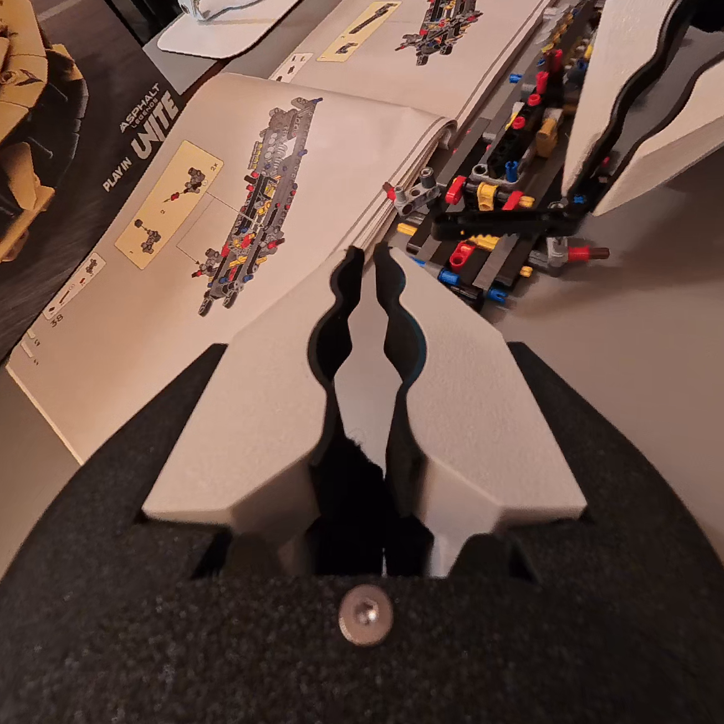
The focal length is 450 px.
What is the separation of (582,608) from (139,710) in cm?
4.7

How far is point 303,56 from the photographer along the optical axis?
0.336 metres

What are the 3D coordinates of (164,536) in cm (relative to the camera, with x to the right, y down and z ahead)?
(-2.7, 2.3, 6.6)

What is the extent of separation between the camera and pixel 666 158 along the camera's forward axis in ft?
0.437

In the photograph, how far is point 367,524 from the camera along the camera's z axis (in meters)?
0.182

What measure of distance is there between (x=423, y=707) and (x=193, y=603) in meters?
0.027

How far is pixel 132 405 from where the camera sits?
251mm

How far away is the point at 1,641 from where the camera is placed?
0.057m

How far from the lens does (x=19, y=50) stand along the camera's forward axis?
25.2cm

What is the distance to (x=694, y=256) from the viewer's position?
0.574 feet

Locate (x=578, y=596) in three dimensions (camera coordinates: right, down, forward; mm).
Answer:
(27, 28, 59)

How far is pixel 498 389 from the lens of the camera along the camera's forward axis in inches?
3.38

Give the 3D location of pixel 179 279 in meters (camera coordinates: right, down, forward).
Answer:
(-0.113, -0.056, 0.277)

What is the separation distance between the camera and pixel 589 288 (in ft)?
0.609

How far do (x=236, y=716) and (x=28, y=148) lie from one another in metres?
0.347
